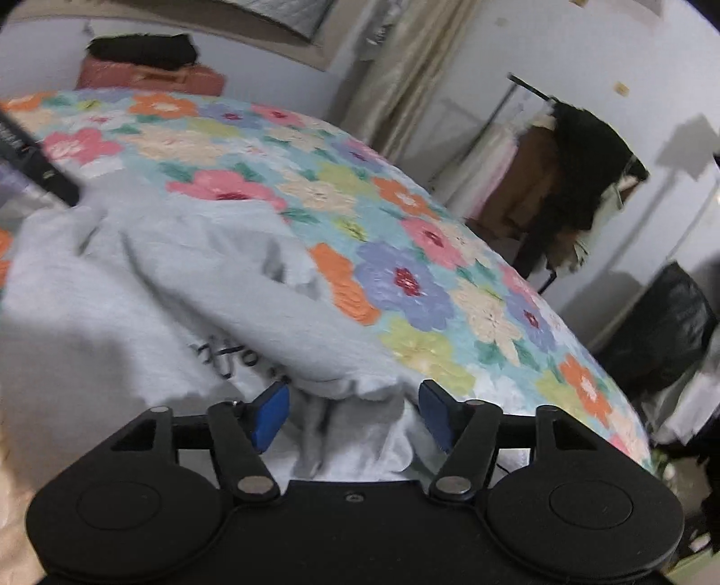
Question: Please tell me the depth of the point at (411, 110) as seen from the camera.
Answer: 1.272 metres.

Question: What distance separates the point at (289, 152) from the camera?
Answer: 0.607 metres.

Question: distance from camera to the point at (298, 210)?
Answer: 0.443 metres.

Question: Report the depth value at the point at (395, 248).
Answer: 0.488 metres.

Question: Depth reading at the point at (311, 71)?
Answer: 1.174 metres.

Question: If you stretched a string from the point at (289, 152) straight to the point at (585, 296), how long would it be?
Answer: 1.226 metres.

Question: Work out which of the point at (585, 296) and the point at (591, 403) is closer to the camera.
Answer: The point at (591, 403).

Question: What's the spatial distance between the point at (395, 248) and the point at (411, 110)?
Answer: 1.136 metres.

